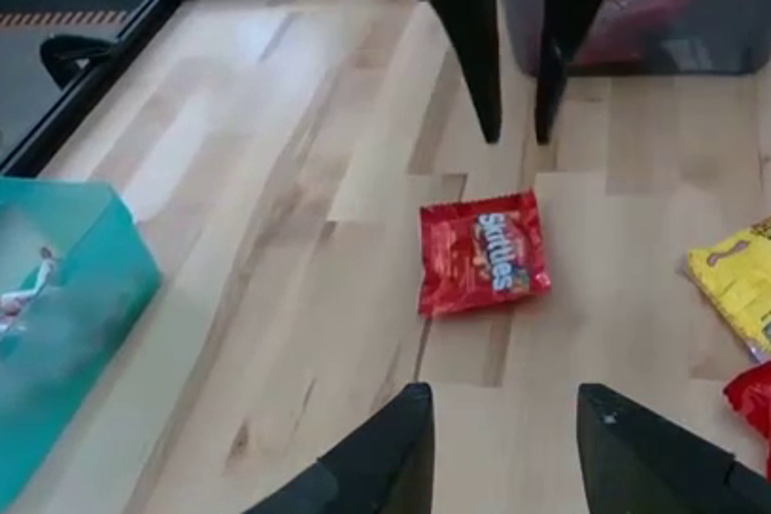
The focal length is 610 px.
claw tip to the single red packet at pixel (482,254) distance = 23.1 centimeters.
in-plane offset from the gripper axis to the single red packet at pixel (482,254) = 0.6 centimeters to the right and 3.4 centimeters down.
